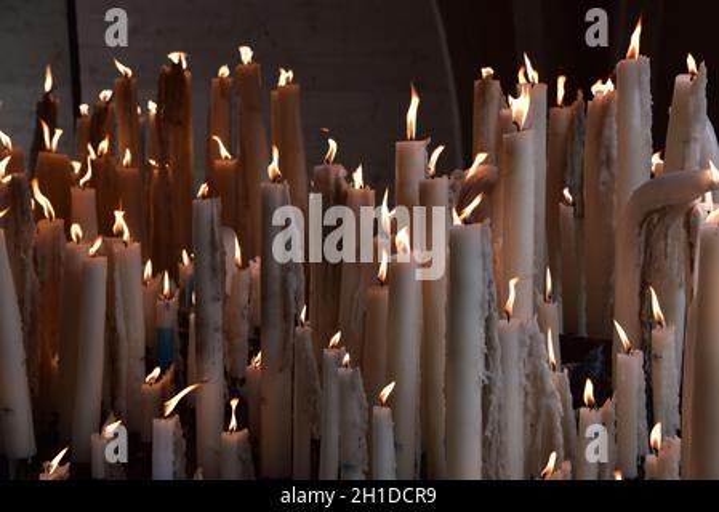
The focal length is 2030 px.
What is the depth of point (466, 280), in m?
1.652
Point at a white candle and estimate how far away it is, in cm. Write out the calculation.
Pixel: (383, 439)
Opposite edges: (383, 389), (383, 479)
Apparent size = 479 − 389 = 90 px
Real size ≈ 7.4 cm
Depth = focal length × real size / apparent size = 2030 × 7.4 / 90 = 166.9 cm
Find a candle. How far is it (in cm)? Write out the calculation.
Pixel: (208, 330)
Opposite edges: (205, 186), (212, 477)
Apparent size = √((212 − 205)² + (477 − 186)²) = 291 px
Real size ≈ 26.3 cm
Depth = focal length × real size / apparent size = 2030 × 26.3 / 291 = 183.5 cm
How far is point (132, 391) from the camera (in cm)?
194.0
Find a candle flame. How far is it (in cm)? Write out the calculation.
Pixel: (412, 114)
Opposite edges: (410, 140), (413, 84)
Apparent size = √((413 − 410)² + (140 − 84)²) = 56 px
Real size ≈ 5.6 cm
Depth = focal length × real size / apparent size = 2030 × 5.6 / 56 = 203.0 cm
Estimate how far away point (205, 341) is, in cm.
184.3
